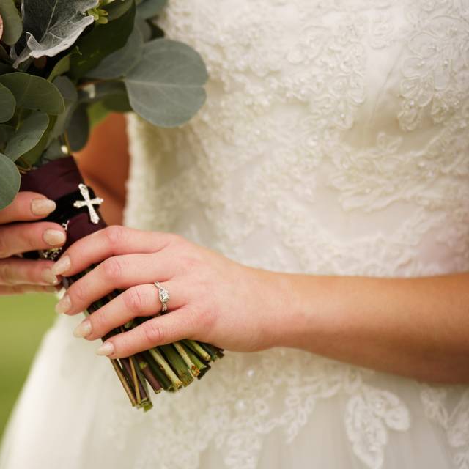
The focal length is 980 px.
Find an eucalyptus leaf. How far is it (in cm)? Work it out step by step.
Position in the image: (167, 83)
Opposite edges: (160, 126), (174, 41)
Size in pixels = √((174 - 160)² + (126 - 41)²) = 86 px
Actual size ≈ 6.2 cm
Depth = focal length · actual size / size in pixels = 980 · 6.2 / 86 = 70.7 cm
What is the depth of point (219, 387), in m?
0.766
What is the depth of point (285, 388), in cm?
74.3
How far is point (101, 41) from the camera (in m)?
0.657
